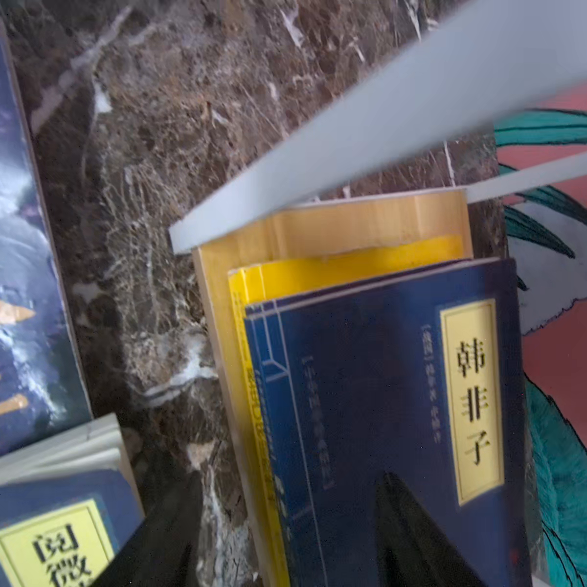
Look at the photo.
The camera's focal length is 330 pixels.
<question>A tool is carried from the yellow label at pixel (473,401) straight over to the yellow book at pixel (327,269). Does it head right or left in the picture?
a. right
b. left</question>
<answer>b</answer>
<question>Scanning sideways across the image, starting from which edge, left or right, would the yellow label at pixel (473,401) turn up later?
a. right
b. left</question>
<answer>b</answer>
